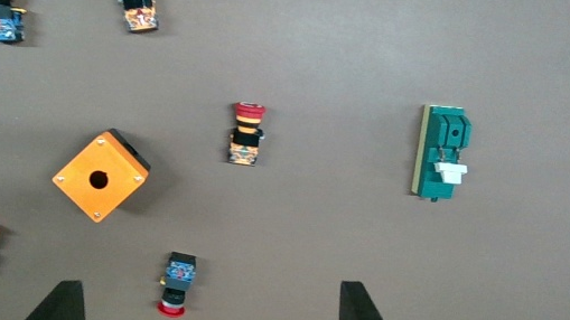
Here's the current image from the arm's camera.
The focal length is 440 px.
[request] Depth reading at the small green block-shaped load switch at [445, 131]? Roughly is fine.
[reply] 21 inches
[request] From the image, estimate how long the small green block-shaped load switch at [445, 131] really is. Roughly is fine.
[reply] 5 inches
